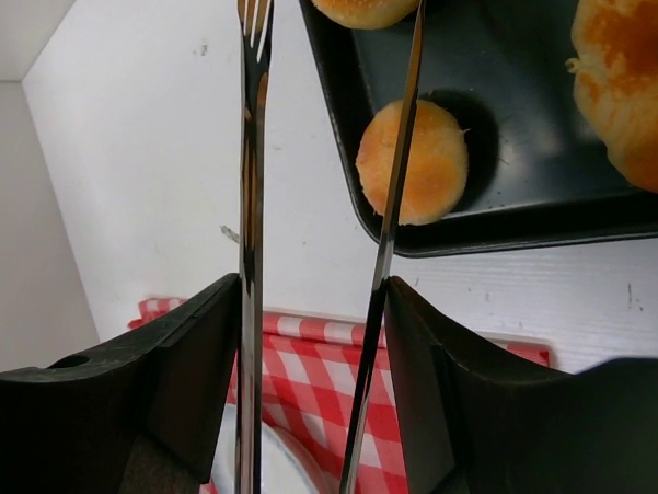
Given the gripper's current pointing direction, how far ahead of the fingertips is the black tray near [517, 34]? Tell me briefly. The black tray near [517, 34] is 122 millimetres ahead.
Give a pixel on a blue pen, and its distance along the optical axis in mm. I can't find the blue pen in this picture.
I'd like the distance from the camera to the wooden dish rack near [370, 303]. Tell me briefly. I don't see the wooden dish rack anywhere in the frame.
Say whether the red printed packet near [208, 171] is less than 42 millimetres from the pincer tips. I can't see the red printed packet here.
